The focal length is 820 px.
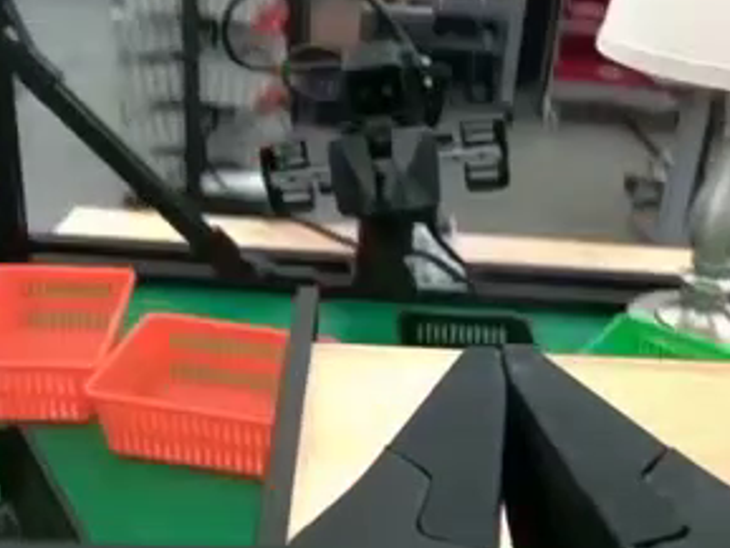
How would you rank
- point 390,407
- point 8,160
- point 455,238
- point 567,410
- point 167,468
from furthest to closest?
1. point 455,238
2. point 8,160
3. point 167,468
4. point 390,407
5. point 567,410

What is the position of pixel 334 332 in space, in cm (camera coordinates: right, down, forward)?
(-2.5, 5.0, 72.8)

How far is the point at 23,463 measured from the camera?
19.61 inches

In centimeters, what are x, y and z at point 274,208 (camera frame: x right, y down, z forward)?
(-6.6, -4.9, 60.8)

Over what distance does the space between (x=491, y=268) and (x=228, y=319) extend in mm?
279

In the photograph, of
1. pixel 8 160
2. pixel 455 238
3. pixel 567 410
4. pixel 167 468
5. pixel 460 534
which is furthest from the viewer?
pixel 455 238

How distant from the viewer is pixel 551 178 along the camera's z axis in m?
3.541

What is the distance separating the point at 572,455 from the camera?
0.073m

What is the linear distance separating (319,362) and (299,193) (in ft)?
0.692

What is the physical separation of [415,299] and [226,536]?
340 millimetres

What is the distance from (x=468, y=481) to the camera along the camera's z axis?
0.223 feet

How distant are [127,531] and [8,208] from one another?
0.378 metres

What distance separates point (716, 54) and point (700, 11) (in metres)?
0.030

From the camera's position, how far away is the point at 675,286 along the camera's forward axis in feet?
2.758

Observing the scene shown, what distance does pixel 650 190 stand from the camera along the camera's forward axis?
3470 millimetres

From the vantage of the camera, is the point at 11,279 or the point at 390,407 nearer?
the point at 390,407

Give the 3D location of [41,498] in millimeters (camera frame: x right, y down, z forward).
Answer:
(-180, 125, 474)

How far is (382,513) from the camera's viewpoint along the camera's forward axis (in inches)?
2.48

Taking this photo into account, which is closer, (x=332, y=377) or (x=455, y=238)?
(x=332, y=377)

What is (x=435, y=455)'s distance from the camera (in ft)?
0.239

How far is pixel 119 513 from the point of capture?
513mm

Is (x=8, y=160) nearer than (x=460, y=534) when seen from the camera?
No

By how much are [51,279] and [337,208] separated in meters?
0.250
